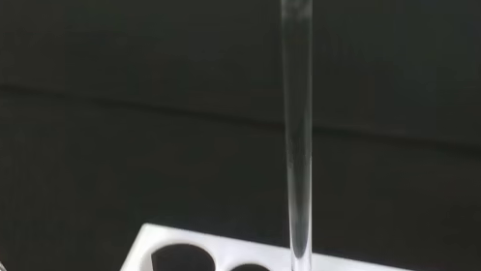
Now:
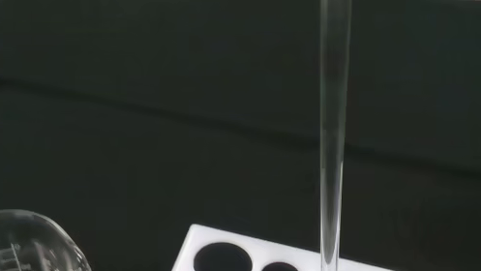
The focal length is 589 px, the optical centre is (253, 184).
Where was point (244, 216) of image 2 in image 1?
[225, 215]
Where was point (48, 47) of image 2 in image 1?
[13, 46]
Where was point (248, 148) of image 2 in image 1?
[230, 140]
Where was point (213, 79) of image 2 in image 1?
[192, 69]
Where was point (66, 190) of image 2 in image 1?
[23, 196]
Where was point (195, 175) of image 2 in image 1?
[169, 172]
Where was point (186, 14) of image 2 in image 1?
[164, 3]
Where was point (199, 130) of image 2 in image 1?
[176, 123]
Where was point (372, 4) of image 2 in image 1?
out of view
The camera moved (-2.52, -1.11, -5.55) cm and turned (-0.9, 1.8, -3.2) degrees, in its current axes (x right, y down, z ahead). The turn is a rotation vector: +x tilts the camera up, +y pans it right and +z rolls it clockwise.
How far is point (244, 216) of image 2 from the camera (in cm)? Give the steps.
In image 1: (225, 215)
Lens distortion: small
With the camera's turn undone = (225, 215) rotated by (0.9, -1.8, 3.2) degrees = (205, 204)
Disparity in x = 205 − 244 = -39 px
Pixels from centre = 205 − 253 = -48 px
Depth = (focal length × move right − pixels from centre × move ahead) ÷ disparity = (589 × (-2.52) − (-48) × (-5.55)) ÷ (-39) = (-1484.28 − 266.4) ÷ (-39) = -1750.68 ÷ (-39) = 44.9 cm
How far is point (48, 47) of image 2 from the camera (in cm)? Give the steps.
In image 1: (13, 46)
Lens distortion: small
With the camera's turn undone = (13, 46) rotated by (0.9, -1.8, 3.2) degrees = (-1, 20)
Disparity in x = -1 − 48 = -49 px
Pixels from centre = -1 − 253 = -254 px
Depth = (focal length × move right − pixels from centre × move ahead) ÷ disparity = (589 × (-2.52) − (-254) × (-5.55)) ÷ (-49) = (-1484.28 − 1409.7) ÷ (-49) = -2893.98 ÷ (-49) = 59.1 cm
